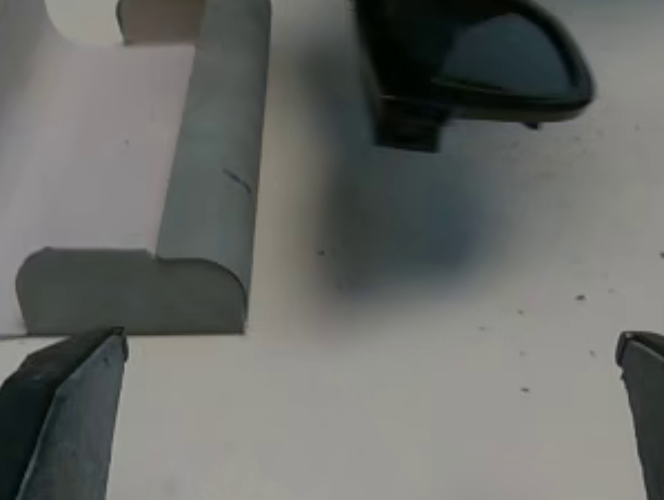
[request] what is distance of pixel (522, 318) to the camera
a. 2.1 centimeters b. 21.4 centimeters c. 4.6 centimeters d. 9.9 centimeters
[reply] b
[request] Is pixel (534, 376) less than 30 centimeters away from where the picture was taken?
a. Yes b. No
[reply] a
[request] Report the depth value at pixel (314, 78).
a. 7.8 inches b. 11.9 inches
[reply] b
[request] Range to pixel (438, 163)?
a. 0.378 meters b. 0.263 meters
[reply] b
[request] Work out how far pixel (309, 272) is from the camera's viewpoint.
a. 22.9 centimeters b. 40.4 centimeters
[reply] a
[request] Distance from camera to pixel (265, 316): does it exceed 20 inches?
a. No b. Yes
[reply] a
